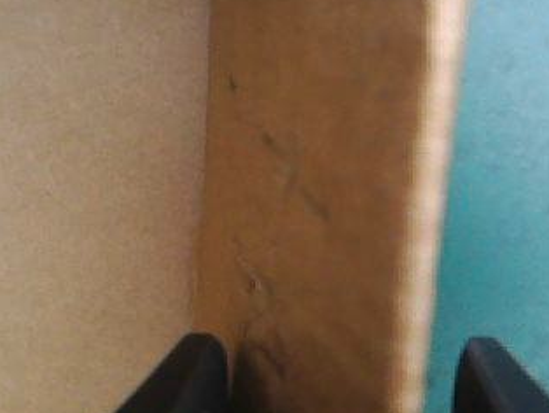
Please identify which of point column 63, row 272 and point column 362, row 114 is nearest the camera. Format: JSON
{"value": "point column 362, row 114"}
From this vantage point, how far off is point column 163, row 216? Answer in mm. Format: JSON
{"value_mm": 179}
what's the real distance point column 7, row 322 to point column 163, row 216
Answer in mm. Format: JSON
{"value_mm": 40}
